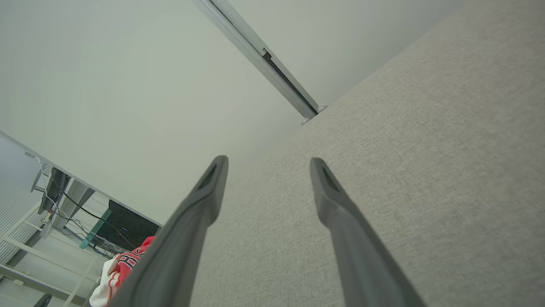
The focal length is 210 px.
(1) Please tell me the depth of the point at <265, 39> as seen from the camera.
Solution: It's 58.6 centimeters away.
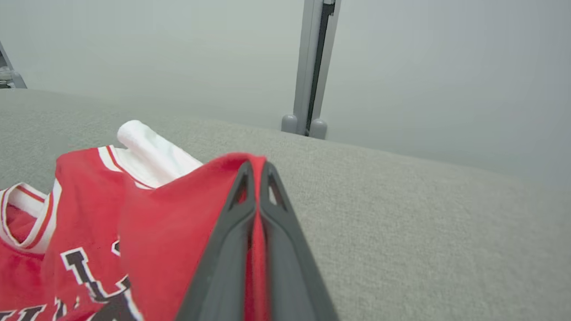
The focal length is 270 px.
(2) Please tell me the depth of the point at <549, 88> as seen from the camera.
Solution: It's 48.8 centimeters away.
